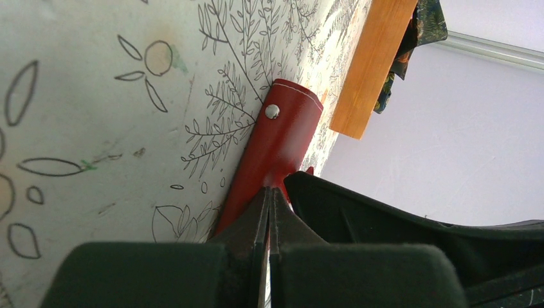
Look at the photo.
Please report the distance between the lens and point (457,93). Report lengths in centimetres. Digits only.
64.8
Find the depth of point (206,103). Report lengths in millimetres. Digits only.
87
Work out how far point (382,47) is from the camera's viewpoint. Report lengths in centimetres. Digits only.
33.9
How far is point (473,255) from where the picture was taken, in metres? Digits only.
0.102
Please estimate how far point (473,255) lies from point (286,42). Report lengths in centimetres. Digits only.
11.7
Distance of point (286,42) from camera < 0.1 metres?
No
